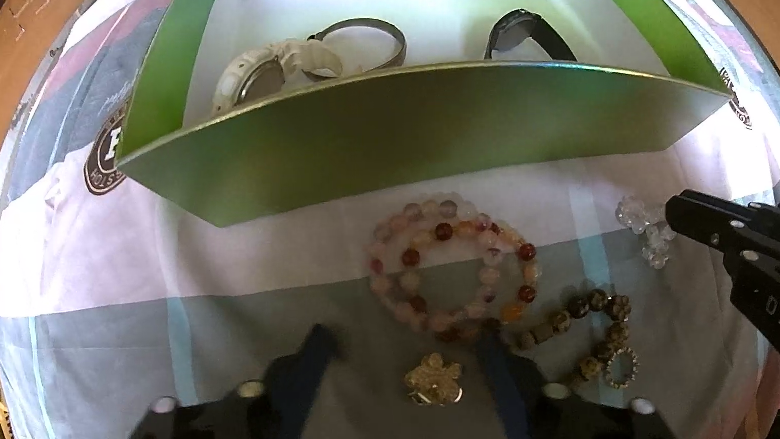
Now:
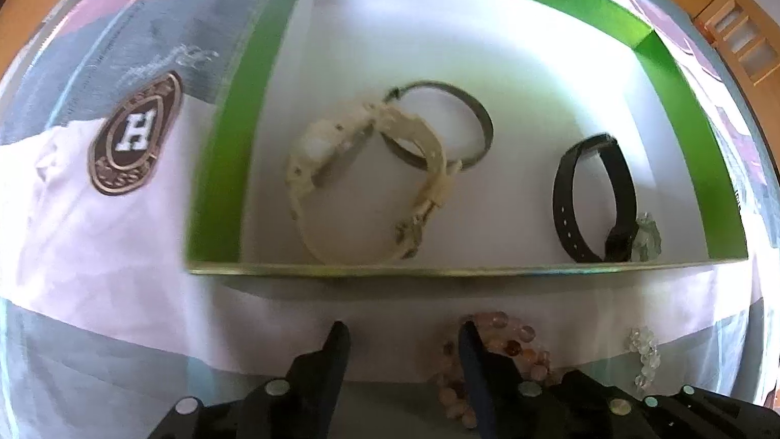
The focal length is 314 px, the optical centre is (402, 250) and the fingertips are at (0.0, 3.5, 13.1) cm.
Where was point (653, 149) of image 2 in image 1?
[602, 32]
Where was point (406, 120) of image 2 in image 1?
[309, 49]
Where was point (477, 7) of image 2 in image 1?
out of view
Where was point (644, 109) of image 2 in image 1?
out of view
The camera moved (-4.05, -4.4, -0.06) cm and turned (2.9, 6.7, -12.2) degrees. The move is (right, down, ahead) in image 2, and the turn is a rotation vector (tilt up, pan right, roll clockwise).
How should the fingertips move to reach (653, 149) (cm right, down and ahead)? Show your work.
In image 1: (602, 32)
Lens distortion: noticeable, but triangulation still works here
Without the rotation = (602, 32) rotated by (-2.9, -6.7, 12.2) degrees = (584, 107)
Parallax in x = 584 - 653 = -69 px
Pixels from centre = 584 - 402 = 182 px
Depth = (focal length * move right - pixels from centre * move ahead) / parallax = (314 * (-4.05) - 182 * (-0.06)) / (-69) = (-1271.7 - (-10.92)) / (-69) = -1260.78 / (-69) = 18.3 cm
Right of the camera ~ 20.3 cm
Down from the camera ~ -8.2 cm
Offset = (right, down, depth) - fingertips = (20.3, -8.2, 18.3) - (0.0, 3.5, 13.1) = (20.3, -11.7, 5.2) cm
Would closing now pinch that exact spot? no
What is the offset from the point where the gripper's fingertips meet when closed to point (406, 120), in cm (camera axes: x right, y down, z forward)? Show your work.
In image 1: (309, 49)
Lens distortion: too large to triangulate
Depth ~ 11.9 cm
Right of the camera ~ 0.2 cm
Down from the camera ~ -5.2 cm
Offset = (right, down, depth) - fingertips = (0.2, -5.2, 11.9) - (0.0, 3.5, 13.1) = (0.2, -8.7, -1.2) cm
Would closing now pinch that exact spot? no
